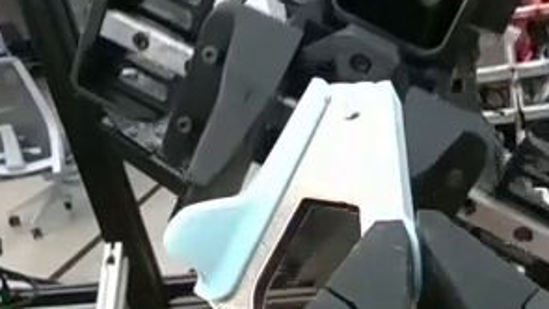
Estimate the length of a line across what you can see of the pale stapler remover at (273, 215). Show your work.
Physical size ~ 5.3 cm
Edge pixels: (185, 264), (404, 145)
Size in the image = sqrt((404 - 185)**2 + (264 - 145)**2) = 249 px
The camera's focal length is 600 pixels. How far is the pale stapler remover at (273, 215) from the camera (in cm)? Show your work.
Depth = focal length * physical size / size in the image = 600 * 5.3 / 249 = 12.8 cm
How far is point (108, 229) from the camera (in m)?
0.616
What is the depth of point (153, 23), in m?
0.214
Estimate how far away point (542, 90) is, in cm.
213.2
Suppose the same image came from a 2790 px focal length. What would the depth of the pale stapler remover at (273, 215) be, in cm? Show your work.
Depth = focal length * physical size / size in the image = 2790 * 5.3 / 249 = 59.4 cm
